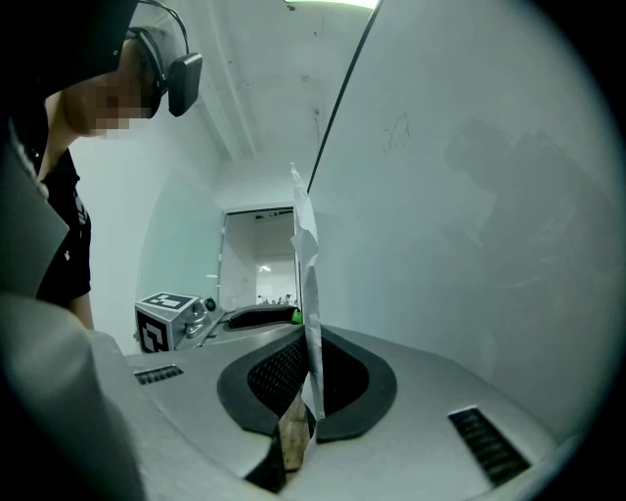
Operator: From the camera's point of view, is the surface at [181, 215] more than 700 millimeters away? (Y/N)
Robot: Y
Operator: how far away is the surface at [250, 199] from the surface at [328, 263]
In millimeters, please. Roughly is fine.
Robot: 1734
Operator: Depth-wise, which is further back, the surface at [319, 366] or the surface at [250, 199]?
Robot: surface at [250, 199]
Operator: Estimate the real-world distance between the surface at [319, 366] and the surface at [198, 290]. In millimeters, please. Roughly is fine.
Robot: 1528
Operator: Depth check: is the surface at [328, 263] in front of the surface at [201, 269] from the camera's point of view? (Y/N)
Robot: Y
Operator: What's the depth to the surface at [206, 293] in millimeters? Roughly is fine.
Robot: 1230
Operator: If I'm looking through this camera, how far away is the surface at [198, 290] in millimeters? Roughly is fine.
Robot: 1131
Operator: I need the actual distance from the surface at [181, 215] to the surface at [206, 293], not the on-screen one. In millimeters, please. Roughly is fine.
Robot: 762
